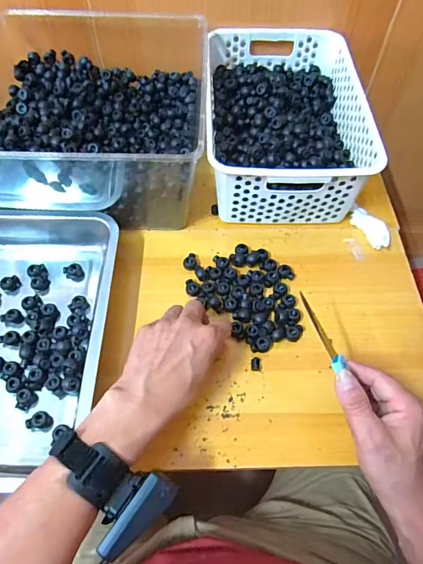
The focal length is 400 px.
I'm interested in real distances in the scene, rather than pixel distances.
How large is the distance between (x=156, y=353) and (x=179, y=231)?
22.3 cm

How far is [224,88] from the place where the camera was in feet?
1.993

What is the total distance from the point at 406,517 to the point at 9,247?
1.818 feet

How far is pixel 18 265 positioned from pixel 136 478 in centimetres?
33.5

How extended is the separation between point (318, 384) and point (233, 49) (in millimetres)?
516

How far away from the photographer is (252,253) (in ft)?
1.697

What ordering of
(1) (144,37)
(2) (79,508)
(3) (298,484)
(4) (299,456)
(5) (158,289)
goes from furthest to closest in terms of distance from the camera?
(1) (144,37) > (3) (298,484) > (5) (158,289) > (4) (299,456) > (2) (79,508)

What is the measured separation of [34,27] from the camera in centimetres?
60.7

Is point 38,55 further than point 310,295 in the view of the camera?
Yes

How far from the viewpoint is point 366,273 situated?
0.520 m

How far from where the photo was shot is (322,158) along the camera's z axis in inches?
20.14

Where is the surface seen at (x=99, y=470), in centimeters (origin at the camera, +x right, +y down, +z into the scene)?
(-8.4, 14.1, 30.4)

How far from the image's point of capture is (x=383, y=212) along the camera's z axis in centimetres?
57.7

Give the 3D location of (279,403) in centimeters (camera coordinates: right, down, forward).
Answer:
(7.2, 13.0, 43.3)

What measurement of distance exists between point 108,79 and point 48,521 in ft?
1.926

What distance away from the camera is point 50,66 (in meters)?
0.612

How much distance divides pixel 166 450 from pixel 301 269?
0.904ft

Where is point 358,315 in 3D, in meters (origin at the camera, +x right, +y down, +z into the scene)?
(0.178, 0.041, 0.489)

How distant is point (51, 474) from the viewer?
0.301m

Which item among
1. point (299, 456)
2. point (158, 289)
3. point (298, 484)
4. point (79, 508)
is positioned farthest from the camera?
point (298, 484)

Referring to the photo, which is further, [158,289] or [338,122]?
[338,122]

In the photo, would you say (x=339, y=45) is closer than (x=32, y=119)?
No

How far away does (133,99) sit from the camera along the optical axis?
627 mm
